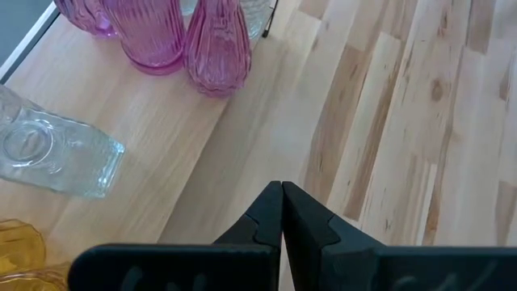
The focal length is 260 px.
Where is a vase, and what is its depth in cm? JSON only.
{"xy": [218, 51], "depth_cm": 22.3}
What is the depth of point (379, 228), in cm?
32.0
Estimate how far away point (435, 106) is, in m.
0.37
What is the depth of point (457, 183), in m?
0.35
